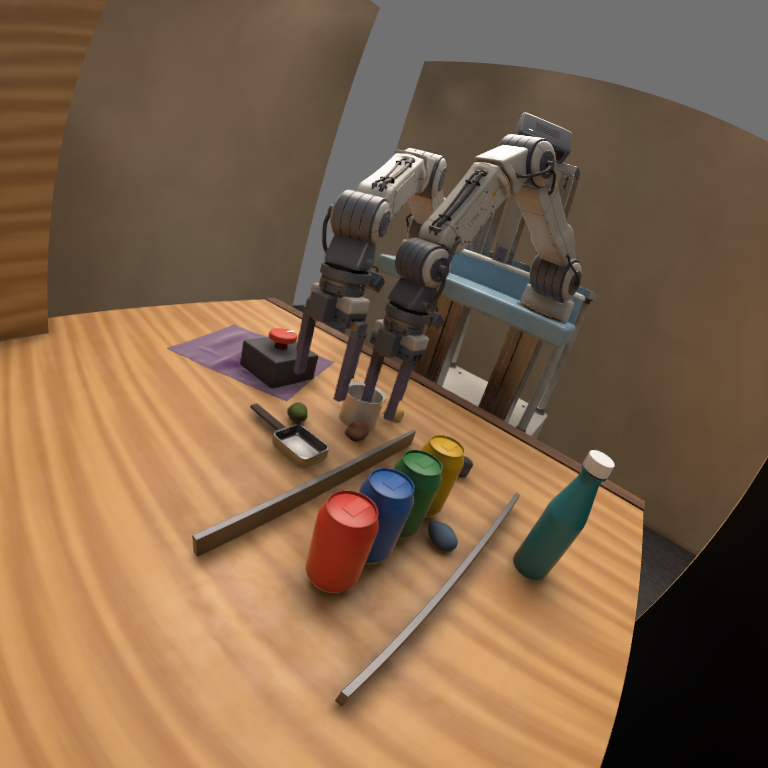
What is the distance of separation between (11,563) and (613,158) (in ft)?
9.016

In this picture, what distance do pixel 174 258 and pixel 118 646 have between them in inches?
70.00

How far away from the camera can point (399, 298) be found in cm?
54.8

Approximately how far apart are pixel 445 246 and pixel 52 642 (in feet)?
2.121

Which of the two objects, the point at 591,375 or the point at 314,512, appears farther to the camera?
the point at 591,375

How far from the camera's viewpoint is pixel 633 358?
75.28 inches

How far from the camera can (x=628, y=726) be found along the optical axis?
1.982ft

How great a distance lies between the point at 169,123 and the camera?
120.0 centimetres

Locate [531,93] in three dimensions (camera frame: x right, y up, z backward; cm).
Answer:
(97.3, 191.7, -188.0)

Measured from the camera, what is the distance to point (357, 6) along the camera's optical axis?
144.6 centimetres

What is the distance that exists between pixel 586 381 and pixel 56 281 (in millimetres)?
2811

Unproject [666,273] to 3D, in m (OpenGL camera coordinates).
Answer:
(1.608, 0.629, -1.699)

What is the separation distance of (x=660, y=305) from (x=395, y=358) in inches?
75.19

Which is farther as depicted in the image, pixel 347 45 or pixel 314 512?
pixel 347 45

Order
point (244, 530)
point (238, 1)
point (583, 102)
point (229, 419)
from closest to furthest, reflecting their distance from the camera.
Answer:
1. point (244, 530)
2. point (229, 419)
3. point (238, 1)
4. point (583, 102)

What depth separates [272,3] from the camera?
1140mm

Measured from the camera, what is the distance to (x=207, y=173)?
58.39 inches

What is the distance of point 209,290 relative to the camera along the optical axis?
1827mm

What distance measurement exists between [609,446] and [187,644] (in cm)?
242.3

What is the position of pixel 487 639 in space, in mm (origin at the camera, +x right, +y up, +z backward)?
(107, -265, -325)

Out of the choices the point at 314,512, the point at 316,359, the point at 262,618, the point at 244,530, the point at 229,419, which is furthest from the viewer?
the point at 316,359

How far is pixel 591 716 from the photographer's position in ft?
0.787

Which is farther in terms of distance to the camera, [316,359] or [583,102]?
[583,102]
